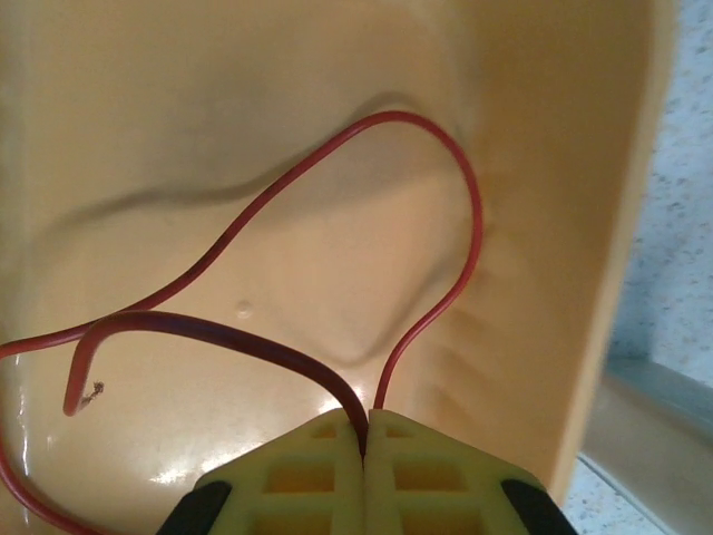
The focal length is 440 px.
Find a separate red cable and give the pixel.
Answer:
(477, 223)

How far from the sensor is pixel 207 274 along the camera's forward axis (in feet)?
0.451

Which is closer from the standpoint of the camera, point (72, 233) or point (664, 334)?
point (72, 233)

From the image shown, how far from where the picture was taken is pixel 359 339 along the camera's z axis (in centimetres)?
15.5

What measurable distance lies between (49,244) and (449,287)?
0.127m

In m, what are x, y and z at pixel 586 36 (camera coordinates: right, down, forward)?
(0.053, -0.054, 0.099)

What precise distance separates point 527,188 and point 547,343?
0.043 metres

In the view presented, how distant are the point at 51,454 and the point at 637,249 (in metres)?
0.228

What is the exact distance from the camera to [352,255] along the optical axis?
0.148 meters

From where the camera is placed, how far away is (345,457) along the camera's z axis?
0.230ft

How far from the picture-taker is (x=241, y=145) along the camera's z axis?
0.131m

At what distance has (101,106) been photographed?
0.121m

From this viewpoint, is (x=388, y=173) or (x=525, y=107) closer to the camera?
(x=525, y=107)

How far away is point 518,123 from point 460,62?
2.9 centimetres

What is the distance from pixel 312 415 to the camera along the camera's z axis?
6.16 inches

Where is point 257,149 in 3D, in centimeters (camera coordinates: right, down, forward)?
(-3.1, -3.7, 13.3)

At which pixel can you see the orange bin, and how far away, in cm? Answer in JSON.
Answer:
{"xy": [223, 88], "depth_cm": 12.7}

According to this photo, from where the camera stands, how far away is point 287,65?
0.129 m

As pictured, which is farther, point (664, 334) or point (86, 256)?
point (664, 334)
